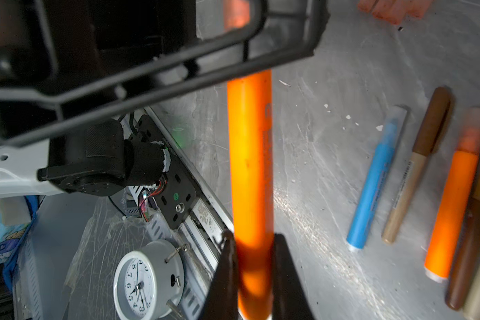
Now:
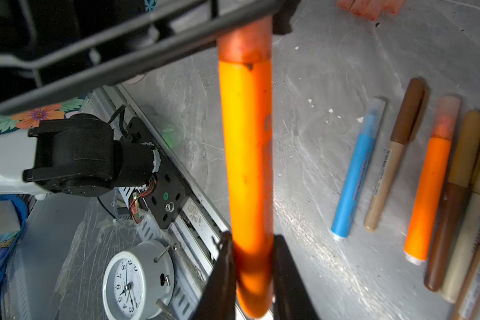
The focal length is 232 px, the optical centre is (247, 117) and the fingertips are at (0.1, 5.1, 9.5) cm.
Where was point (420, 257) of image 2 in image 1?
[442, 275]
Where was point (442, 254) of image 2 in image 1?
[466, 272]
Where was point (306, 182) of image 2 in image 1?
[321, 189]
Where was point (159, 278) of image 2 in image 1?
[169, 278]
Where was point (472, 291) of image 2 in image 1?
out of view
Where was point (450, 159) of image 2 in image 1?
[476, 174]
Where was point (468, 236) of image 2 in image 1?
out of view
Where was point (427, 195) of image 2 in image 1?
[451, 211]
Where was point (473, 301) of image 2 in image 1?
out of view
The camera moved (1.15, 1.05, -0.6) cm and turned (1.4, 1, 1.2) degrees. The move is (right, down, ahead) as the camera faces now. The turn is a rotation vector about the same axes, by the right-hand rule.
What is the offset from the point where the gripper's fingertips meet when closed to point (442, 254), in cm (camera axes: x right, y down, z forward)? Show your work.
In image 1: (466, 272)
Lens distortion: small
Without the rotation = (466, 272) rotated by (-1.4, -1, -1.2) degrees = (465, 273)
Shift in x = 465 - 442 = 23 px
Pixels from centre = 465 - 247 = 218 px
Depth = (focal length * move right - pixels from centre * move ahead) / shift = (232 * 1.15 - 218 * (-0.6)) / 23 = (266.8 - (-130.8)) / 23 = 397.6 / 23 = 17.3 cm
Right of the camera ~ 14.5 cm
Down from the camera ~ 9.6 cm
Offset = (right, down, depth) - fingertips = (14.5, 9.6, 17.3) - (0.1, 5.1, 9.5) = (14.4, 4.5, 7.8) cm
Between the fingers? no
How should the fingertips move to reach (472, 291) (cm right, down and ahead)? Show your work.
In image 1: out of view, so can't triangulate
Depth by eye ~ 16.8 cm
Right of the camera ~ 16.3 cm
Down from the camera ~ 11.9 cm
Offset = (right, down, depth) - fingertips = (16.3, 11.9, 16.8) - (0.1, 5.1, 9.5) = (16.2, 6.8, 7.3) cm
Between the fingers? no
